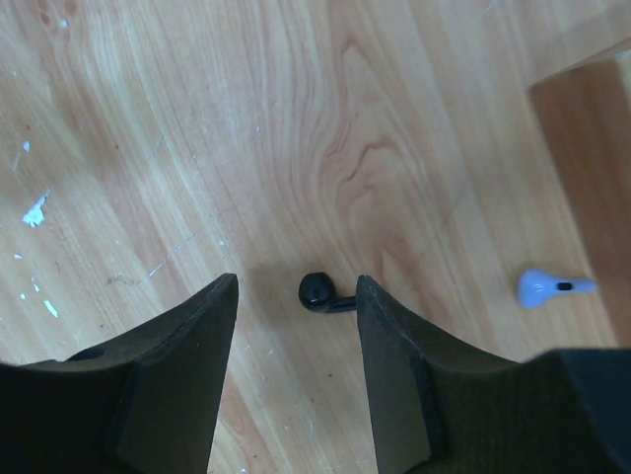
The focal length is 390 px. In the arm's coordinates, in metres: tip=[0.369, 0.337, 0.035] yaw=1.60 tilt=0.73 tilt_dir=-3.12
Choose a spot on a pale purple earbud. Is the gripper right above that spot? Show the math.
Pale purple earbud: at (552, 286)
Spot straight below the gripper: (297, 274)
Error right in the image ~ 0.102 m
Error up in the image ~ -0.002 m
Image right, in the arm's axes = (cos(yaw), sin(yaw)) = (cos(1.60), sin(1.60)) = (-0.029, 1.000)
Image up, in the arm's axes = (-sin(yaw), cos(yaw)) = (-1.000, -0.029)
Move = error right * image right + error up * image up = 0.102 * (-0.029, 1.000) + (-0.002) * (-1.000, -0.029) = (-0.001, 0.102) m
New position = tip + move = (0.369, 0.337) + (-0.001, 0.102) = (0.368, 0.439) m
Distance to move = sqrt((-0.001)**2 + 0.102**2) = 0.102 m
Lined up (within 0.02 m)? 0.102 >= 0.02, so no
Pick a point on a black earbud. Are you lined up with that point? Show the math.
Black earbud: at (317, 292)
Spot straight below the gripper: (297, 274)
Error right in the image ~ 0.009 m
Error up in the image ~ -0.006 m
Image right, in the arm's axes = (cos(yaw), sin(yaw)) = (cos(1.60), sin(1.60)) = (-0.029, 1.000)
Image up, in the arm's axes = (-sin(yaw), cos(yaw)) = (-1.000, -0.029)
Move = error right * image right + error up * image up = 0.009 * (-0.029, 1.000) + (-0.006) * (-1.000, -0.029) = (0.006, 0.009) m
New position = tip + move = (0.369, 0.337) + (0.006, 0.009) = (0.375, 0.346) m
Distance to move = sqrt(0.006**2 + 0.009**2) = 0.011 m
Lined up (within 0.02 m)? 0.011 < 0.02, so yes
